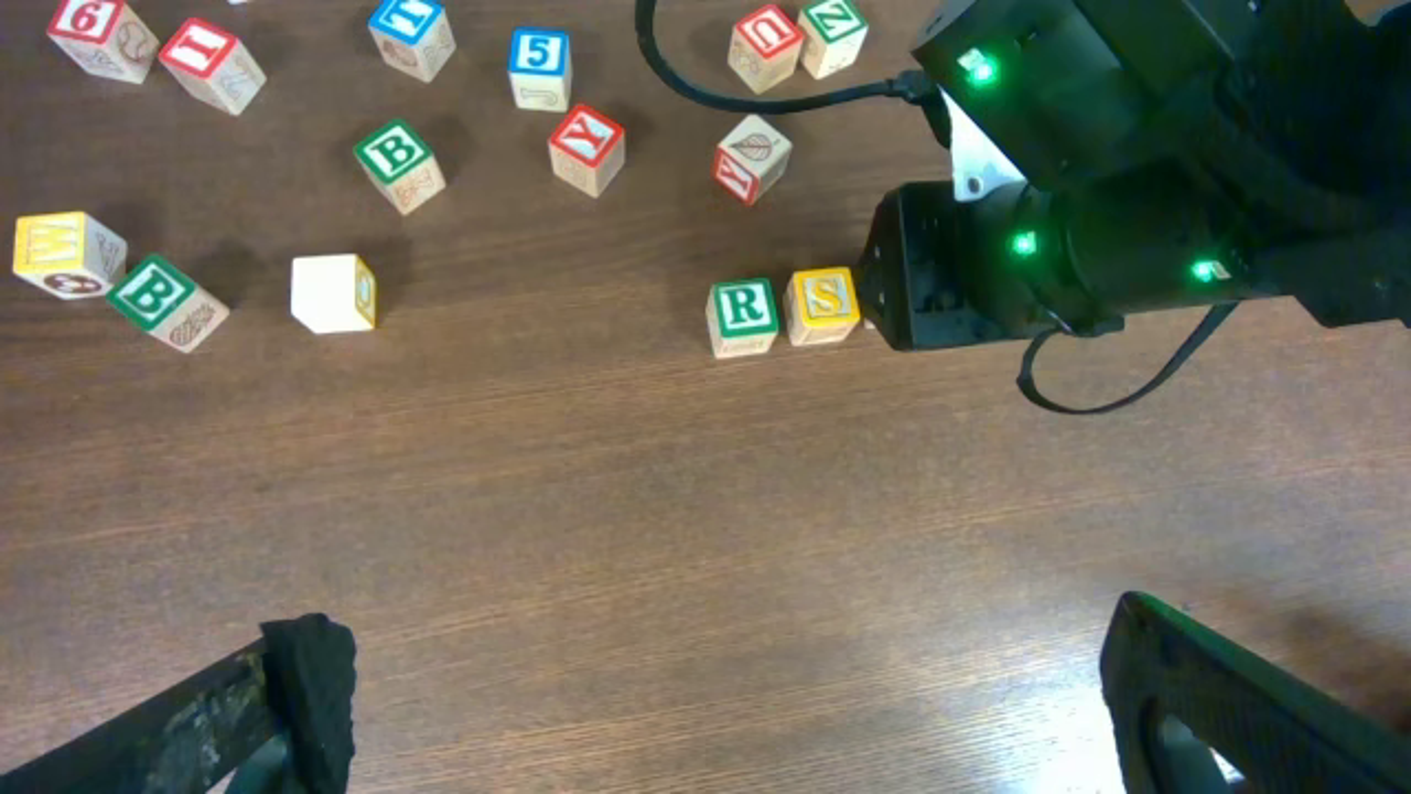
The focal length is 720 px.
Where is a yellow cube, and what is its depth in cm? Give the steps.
Pixel: (821, 305)
Opposite edges: (818, 269), (825, 342)
Apparent size = √((825 − 818)² + (342 − 269)²) = 73 px
Real size ≈ 3.7 cm
Depth = focal length × real size / apparent size = 720 × 3.7 / 73 = 36.5 cm
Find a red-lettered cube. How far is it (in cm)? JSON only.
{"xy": [208, 62], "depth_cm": 36.8}
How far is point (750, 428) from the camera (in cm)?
37.4
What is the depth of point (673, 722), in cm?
33.3
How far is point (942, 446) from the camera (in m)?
0.381
